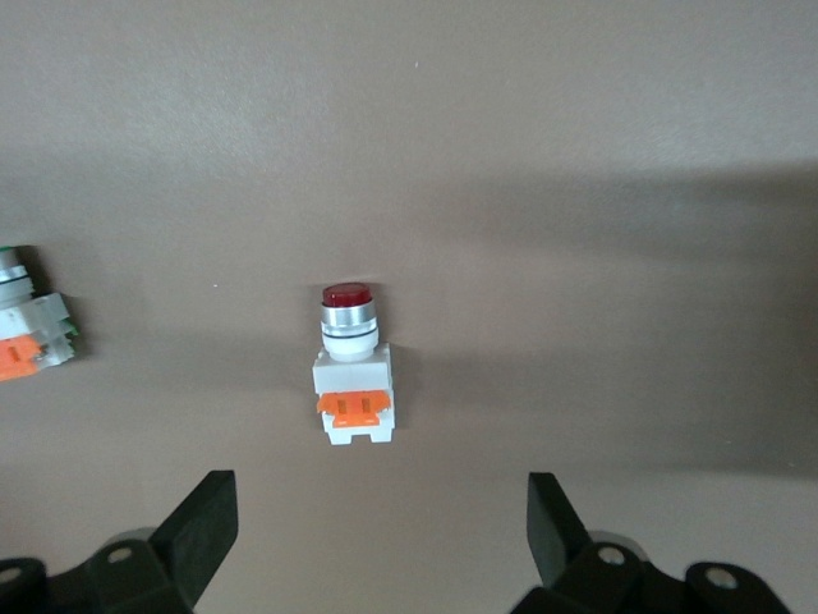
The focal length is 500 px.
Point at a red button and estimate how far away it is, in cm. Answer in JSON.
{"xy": [341, 294], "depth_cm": 23.6}
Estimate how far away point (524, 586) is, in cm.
31.6
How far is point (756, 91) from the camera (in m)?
0.231
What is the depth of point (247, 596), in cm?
31.8
